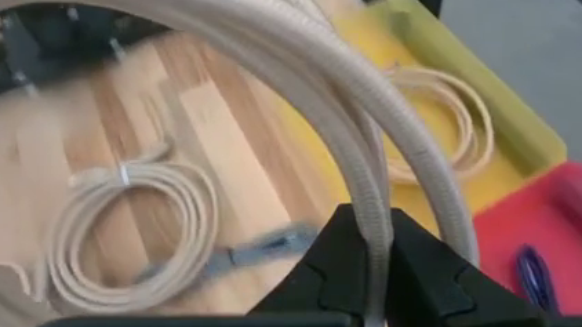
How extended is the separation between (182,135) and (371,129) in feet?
1.401

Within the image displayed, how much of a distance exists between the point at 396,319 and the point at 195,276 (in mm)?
336

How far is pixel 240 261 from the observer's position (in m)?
0.408

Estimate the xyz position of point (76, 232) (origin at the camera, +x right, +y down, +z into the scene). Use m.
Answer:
(-0.193, 0.062, 0.429)

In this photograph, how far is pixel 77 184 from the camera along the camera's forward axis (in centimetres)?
47.1

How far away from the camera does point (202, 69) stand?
21.41 inches

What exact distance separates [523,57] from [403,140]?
181.1cm

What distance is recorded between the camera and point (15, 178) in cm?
48.5

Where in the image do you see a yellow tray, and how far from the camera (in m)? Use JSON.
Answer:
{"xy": [495, 105], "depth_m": 0.426}

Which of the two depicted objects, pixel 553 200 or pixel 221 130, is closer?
pixel 553 200

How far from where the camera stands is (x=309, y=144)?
0.450m

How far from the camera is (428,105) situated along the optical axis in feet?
1.588

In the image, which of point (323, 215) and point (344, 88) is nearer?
point (344, 88)

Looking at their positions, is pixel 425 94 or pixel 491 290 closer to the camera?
pixel 491 290

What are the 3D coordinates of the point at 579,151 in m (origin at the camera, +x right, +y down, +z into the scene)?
(0.940, -0.039, 1.385)

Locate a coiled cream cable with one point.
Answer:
[232,10]

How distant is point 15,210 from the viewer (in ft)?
1.525

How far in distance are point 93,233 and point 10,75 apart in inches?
9.34

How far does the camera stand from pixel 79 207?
43.9 centimetres
